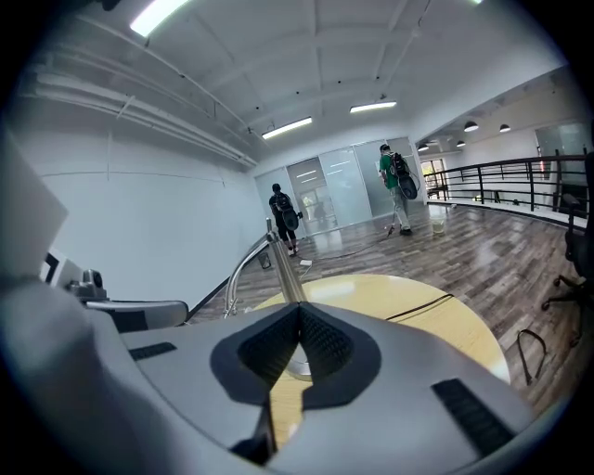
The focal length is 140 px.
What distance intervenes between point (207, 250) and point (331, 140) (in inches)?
180.87

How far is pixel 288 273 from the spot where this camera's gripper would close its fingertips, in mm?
94

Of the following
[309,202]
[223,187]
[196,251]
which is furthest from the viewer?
[309,202]

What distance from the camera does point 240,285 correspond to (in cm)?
237.9

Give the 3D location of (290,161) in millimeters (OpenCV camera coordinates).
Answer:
(-242, -2426, 4361)

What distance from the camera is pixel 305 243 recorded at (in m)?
3.883

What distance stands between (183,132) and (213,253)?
233.2cm

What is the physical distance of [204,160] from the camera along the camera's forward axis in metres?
2.780

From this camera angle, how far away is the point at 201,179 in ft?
8.580

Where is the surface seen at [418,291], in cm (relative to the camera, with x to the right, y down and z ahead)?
(30.6, 14.5, 27.4)

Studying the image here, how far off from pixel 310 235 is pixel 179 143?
4.369 meters

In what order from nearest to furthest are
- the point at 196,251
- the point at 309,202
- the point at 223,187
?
the point at 196,251 → the point at 223,187 → the point at 309,202

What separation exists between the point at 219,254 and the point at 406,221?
3.787 meters

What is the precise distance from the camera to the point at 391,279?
0.363m

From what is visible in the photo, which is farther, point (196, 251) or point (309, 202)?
point (309, 202)

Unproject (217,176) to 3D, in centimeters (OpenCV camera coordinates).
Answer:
(-203.5, -147.8, 315.2)

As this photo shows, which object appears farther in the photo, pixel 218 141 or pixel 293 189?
pixel 293 189

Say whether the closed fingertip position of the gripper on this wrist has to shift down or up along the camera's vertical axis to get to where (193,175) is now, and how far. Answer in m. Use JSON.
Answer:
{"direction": "up", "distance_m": 1.278}

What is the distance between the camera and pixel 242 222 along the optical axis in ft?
12.256

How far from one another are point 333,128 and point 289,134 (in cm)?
148.4

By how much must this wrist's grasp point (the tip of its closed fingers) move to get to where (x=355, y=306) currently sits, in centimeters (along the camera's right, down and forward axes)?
(15.8, 13.6, 22.0)

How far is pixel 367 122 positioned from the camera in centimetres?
350.9

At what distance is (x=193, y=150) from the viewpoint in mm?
2462

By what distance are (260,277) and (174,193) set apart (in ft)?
7.152

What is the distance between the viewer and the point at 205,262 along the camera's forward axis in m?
2.272

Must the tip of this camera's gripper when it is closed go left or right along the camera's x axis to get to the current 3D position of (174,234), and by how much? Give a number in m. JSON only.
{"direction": "left", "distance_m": 1.951}
